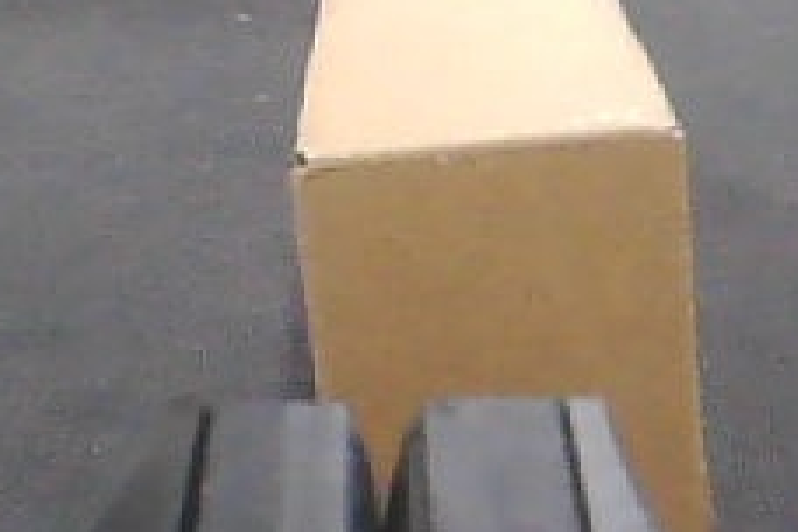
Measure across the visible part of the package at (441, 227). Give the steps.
Real size ≈ 5.5 cm
Opposite edges: (300, 237), (691, 210)
Size in the image = √((691 − 300)² + (237 − 210)²) = 392 px
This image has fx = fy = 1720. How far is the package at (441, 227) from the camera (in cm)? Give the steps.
Depth = focal length × real size ÷ size in the image = 1720 × 5.5 ÷ 392 = 24.1 cm
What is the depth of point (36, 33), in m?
0.814
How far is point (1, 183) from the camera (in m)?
0.633
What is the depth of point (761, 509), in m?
0.414
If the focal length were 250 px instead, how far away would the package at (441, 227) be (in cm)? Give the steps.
Depth = focal length × real size ÷ size in the image = 250 × 5.5 ÷ 392 = 3.5 cm
